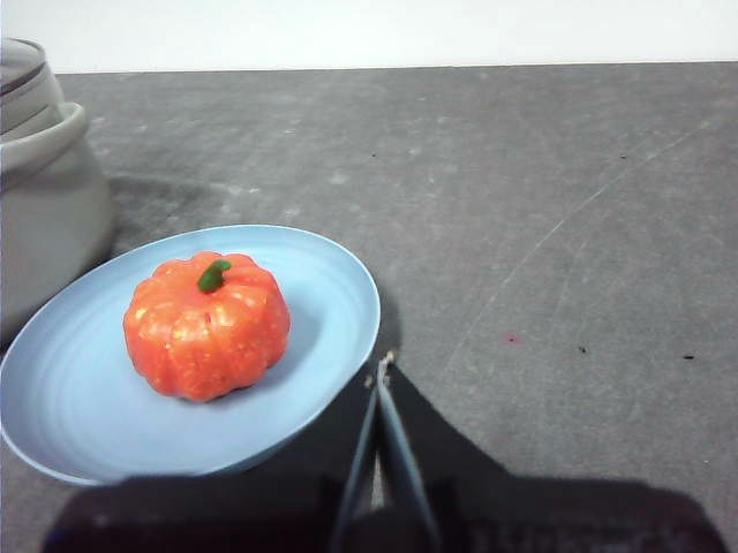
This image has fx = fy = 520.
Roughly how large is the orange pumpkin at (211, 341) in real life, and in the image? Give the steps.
True size: about 7.4 cm
Edges: (182, 260), (230, 391)
Size in pixels = sqrt((230 - 182)^2 + (391 - 260)^2) = 140 px
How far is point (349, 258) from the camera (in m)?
0.328
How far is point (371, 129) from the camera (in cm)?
55.6
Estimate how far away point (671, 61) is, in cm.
66.3
